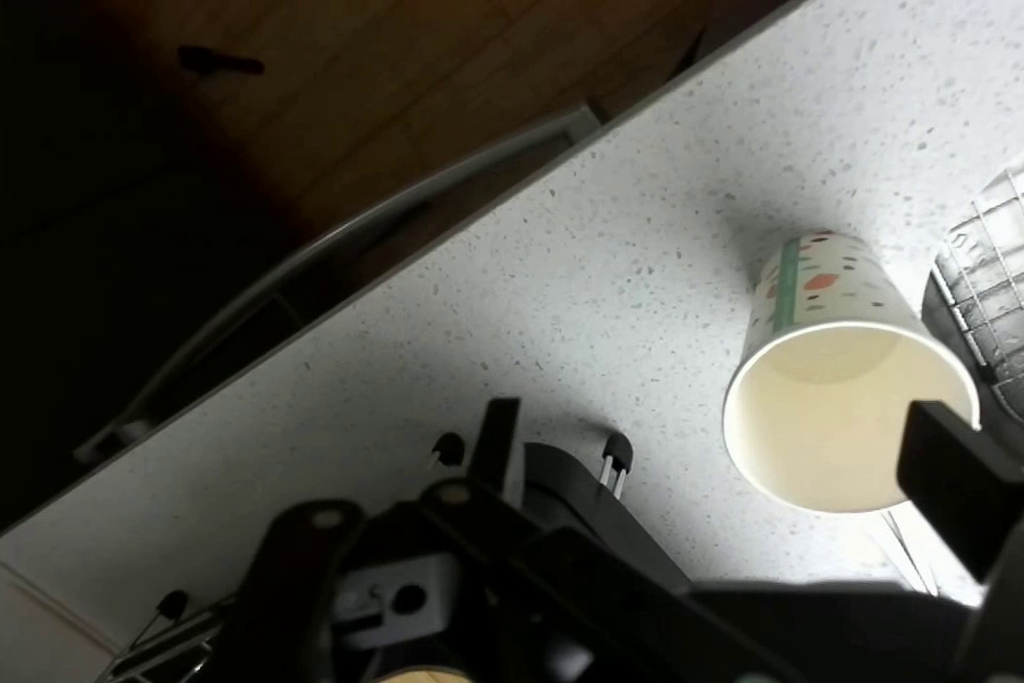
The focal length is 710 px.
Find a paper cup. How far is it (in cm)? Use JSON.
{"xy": [844, 357], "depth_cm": 35.9}
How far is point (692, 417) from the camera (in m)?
0.405
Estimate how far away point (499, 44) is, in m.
1.232
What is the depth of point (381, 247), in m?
1.370
